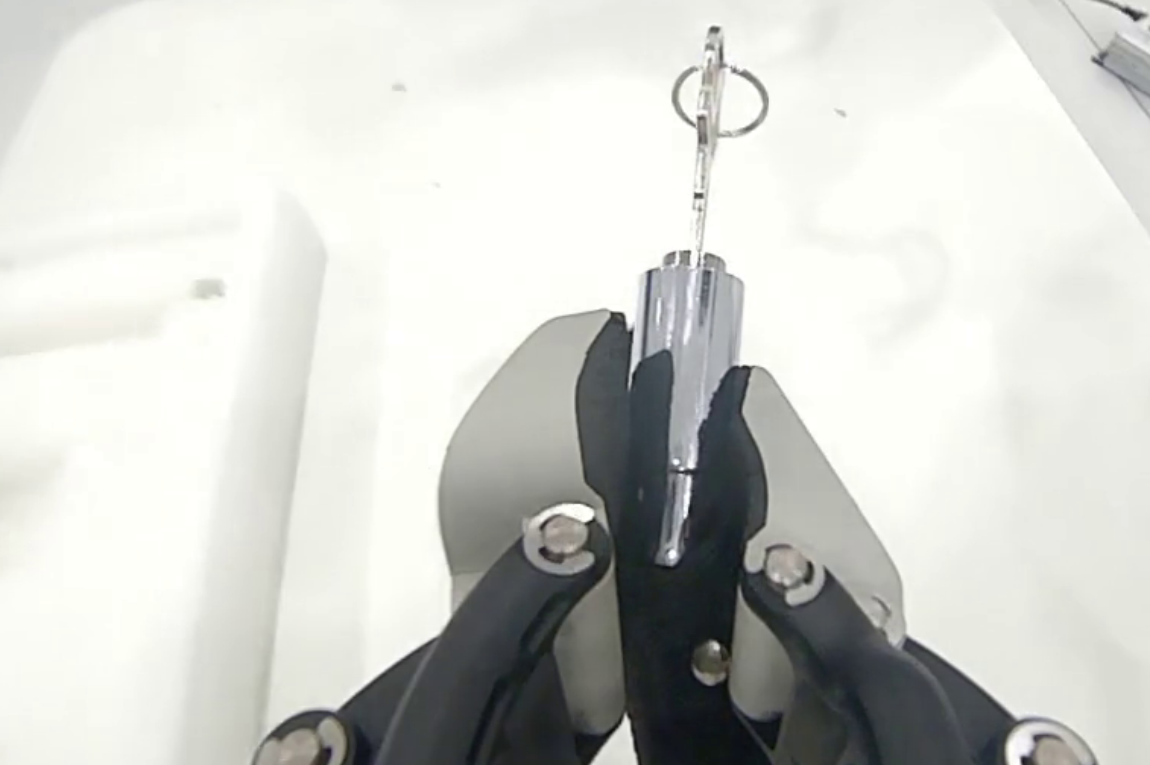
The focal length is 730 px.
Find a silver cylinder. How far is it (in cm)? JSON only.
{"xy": [690, 301], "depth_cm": 12.2}
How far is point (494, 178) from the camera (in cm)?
37.8
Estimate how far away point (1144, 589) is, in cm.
25.5
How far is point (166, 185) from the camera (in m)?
0.39
